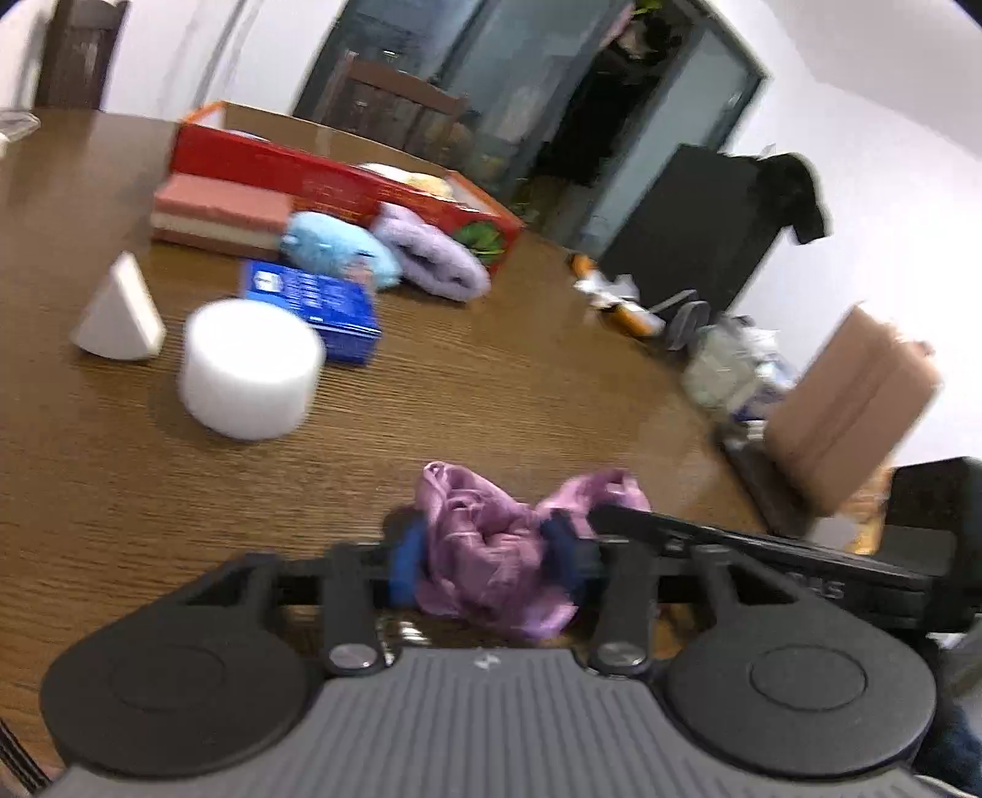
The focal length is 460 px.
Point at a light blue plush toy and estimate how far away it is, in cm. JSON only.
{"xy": [332, 243], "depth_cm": 26.4}
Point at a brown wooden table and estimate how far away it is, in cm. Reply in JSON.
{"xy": [491, 393], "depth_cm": 28.7}
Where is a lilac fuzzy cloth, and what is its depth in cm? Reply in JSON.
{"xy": [430, 252], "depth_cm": 32.9}
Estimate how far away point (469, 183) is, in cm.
51.7
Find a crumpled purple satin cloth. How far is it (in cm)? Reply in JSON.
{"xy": [485, 553], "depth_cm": 13.3}
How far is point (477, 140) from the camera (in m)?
2.018
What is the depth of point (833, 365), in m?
0.397
